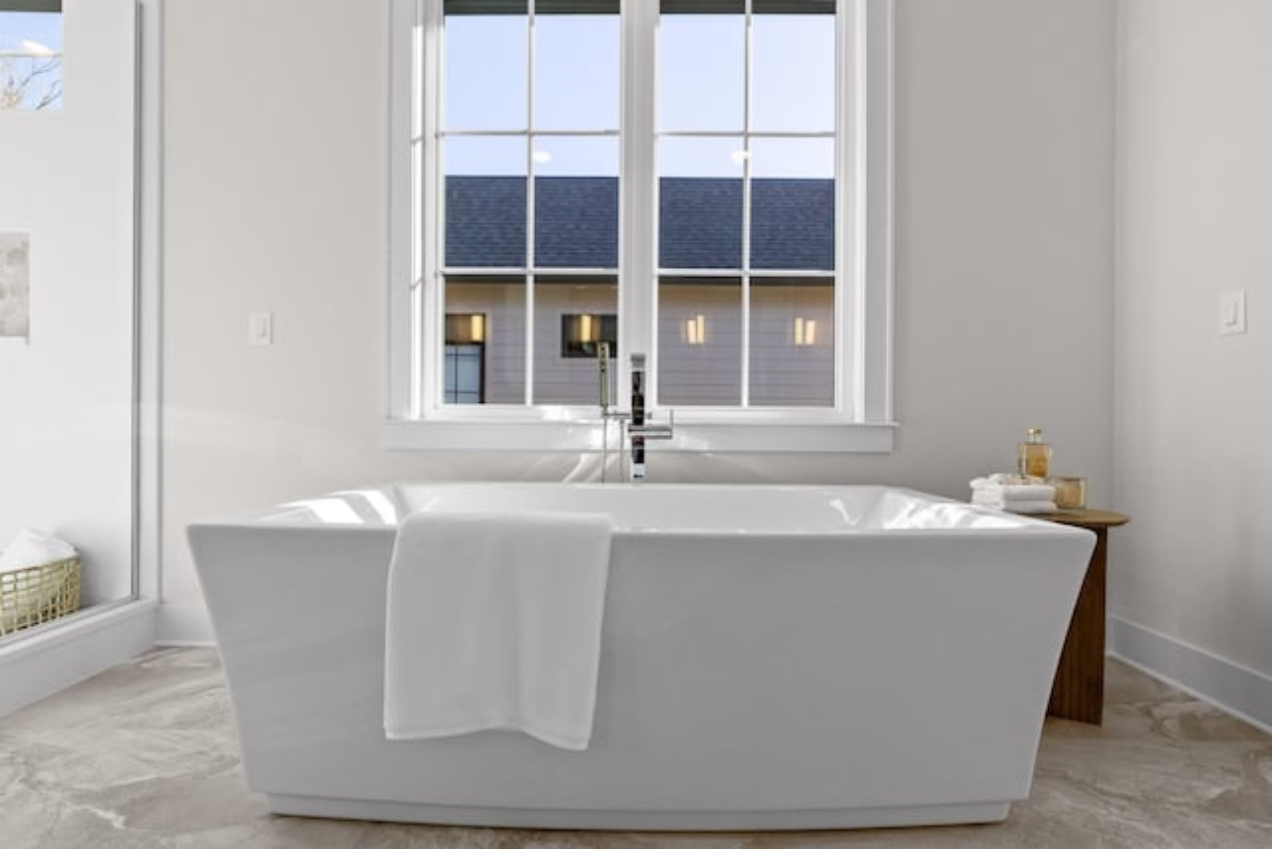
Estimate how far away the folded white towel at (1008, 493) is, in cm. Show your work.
Edges: (972, 493), (1055, 492)
True size ≈ 21.3 cm
Size in pixels = √((1055 - 972)² + (493 - 492)²) = 83 px
Focal length ≈ 830 px
Distance from the camera = focal length · true size / size in pixels = 830 · 21.3 / 83 = 213.0 cm
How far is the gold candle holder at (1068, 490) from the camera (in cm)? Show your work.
Edges: (1050, 482), (1086, 482)
True size ≈ 9.8 cm
Size in pixels = 1086 - 1050 = 36 px
Distance from the camera = focal length · true size / size in pixels = 830 · 9.8 / 36 = 225.9 cm
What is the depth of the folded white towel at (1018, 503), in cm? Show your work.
Edges: (971, 495), (1056, 507)
True size ≈ 22.0 cm
Size in pixels = √((1056 - 971)² + (507 - 495)²) = 86 px
Distance from the camera = focal length · true size / size in pixels = 830 · 22.0 / 86 = 212.3 cm
